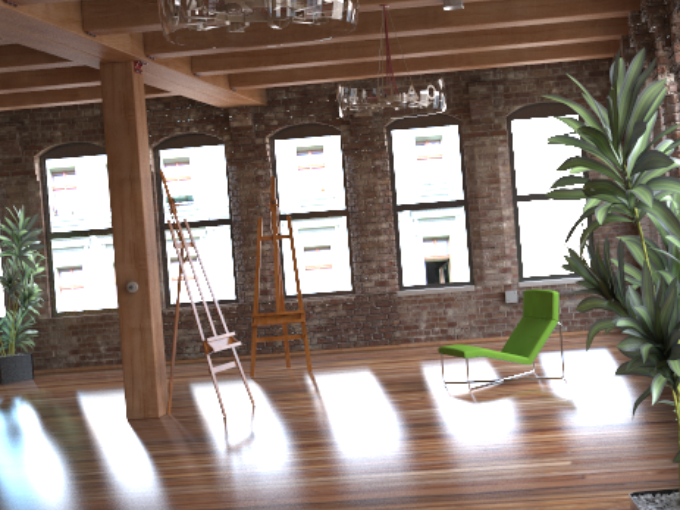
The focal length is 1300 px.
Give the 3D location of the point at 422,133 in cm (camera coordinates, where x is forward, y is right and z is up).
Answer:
(1601, 102, 151)

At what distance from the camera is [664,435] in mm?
8278

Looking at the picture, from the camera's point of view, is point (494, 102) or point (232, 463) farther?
point (494, 102)

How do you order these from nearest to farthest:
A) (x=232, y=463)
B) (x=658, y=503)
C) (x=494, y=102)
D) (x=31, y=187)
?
(x=658, y=503) → (x=232, y=463) → (x=494, y=102) → (x=31, y=187)

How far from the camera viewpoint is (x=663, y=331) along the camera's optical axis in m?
4.86

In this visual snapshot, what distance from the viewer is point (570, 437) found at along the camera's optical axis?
855 cm

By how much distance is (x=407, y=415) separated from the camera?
33.6ft

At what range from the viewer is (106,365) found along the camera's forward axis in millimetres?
16555

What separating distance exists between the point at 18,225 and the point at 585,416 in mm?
9473

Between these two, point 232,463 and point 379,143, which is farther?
point 379,143

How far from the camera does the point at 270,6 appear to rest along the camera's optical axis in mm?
4948

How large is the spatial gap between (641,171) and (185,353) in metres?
12.1

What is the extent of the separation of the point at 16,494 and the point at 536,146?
9053mm

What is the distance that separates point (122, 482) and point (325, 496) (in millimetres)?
1654

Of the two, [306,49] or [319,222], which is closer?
[306,49]

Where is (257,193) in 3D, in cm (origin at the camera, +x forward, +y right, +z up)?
(1617, -100, 76)

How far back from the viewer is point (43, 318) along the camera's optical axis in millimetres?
16705

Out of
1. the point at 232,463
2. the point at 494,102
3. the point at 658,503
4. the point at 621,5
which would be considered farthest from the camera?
the point at 494,102

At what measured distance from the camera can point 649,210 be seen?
15.8 feet

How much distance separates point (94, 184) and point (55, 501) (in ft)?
29.8

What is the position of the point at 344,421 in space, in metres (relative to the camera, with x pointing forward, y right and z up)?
(10.23, 0.04, -1.29)

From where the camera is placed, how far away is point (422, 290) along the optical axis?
1588 cm

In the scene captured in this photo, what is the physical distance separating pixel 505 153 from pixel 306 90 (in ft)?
8.42
